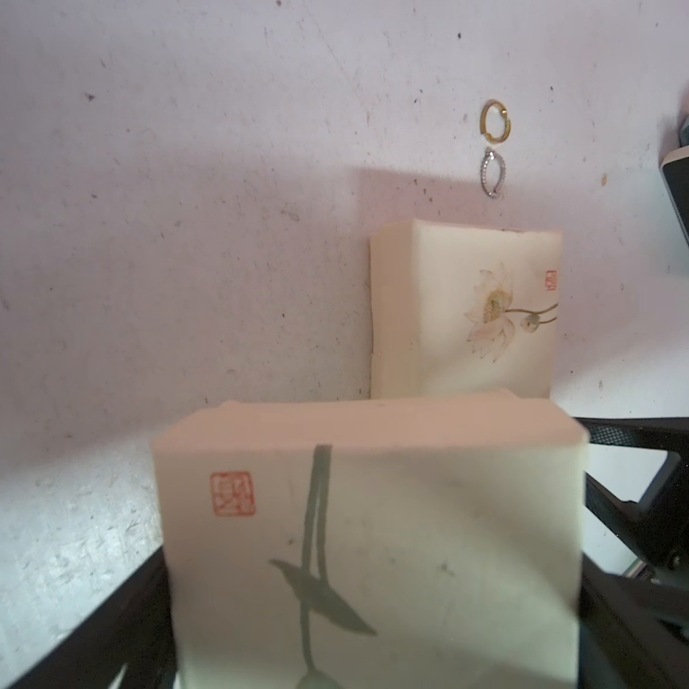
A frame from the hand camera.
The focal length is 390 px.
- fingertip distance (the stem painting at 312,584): 2.5 centimeters
